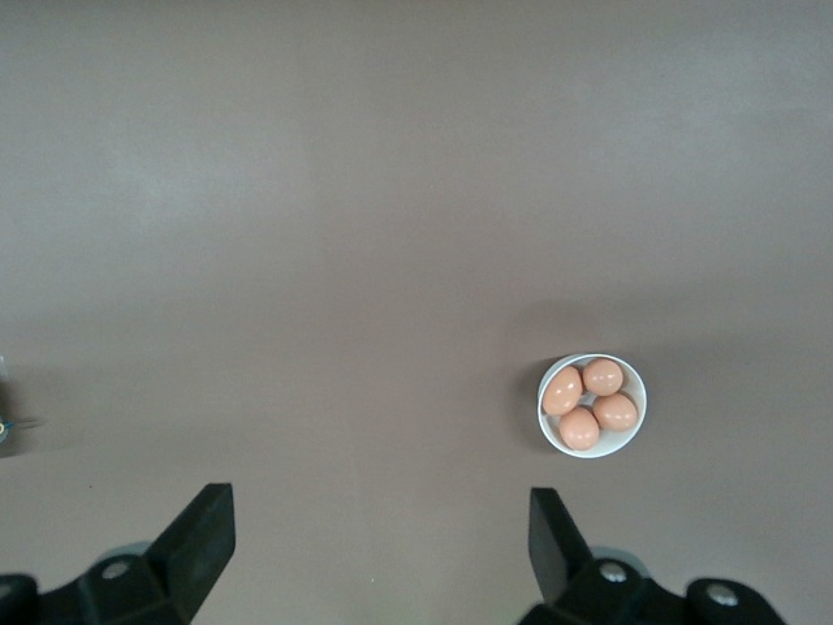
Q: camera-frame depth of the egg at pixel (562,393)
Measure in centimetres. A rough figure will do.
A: Roughly 54 centimetres from the viewpoint.
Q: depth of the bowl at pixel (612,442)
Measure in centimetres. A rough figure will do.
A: Roughly 56 centimetres from the viewpoint.
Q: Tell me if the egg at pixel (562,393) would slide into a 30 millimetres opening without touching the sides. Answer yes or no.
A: no
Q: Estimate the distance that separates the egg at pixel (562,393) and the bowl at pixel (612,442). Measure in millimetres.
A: It comes to 84 millimetres.
